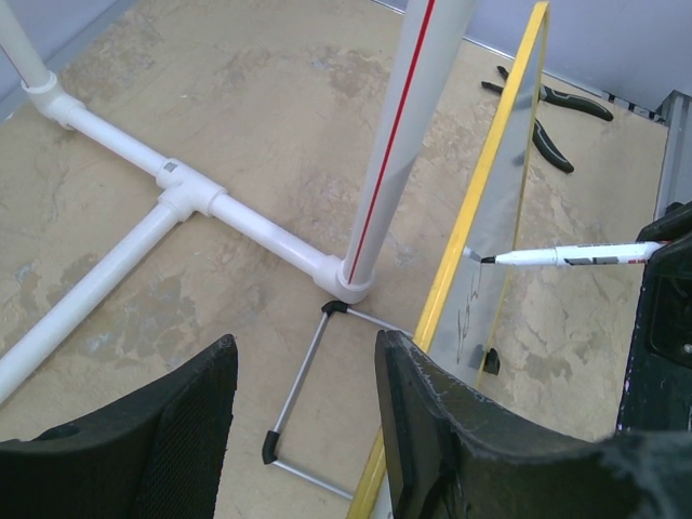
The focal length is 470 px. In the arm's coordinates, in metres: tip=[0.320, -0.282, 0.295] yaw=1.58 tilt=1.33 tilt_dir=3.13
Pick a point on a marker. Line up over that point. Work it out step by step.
Marker: at (603, 253)
Where the gripper would land: (304, 446)
Error right in the image ≈ 0.138 m
Error up in the image ≈ 0.060 m
Image right, in the arm's axes = (cos(yaw), sin(yaw)) = (cos(1.58), sin(1.58)) = (-0.009, 1.000)
Image up, in the arm's axes = (-sin(yaw), cos(yaw)) = (-1.000, -0.009)
Move = error right × image right + error up × image up = 0.138 × (-0.009, 1.000) + 0.060 × (-1.000, -0.009) = (-0.061, 0.137) m
Target = tip + move = (0.320, -0.282) + (-0.061, 0.137) = (0.259, -0.145) m
Distance to move = √((-0.061)² + 0.137²) = 0.150 m
Lined up already (within 0.02 m)? 0.150 ≥ 0.02, so no
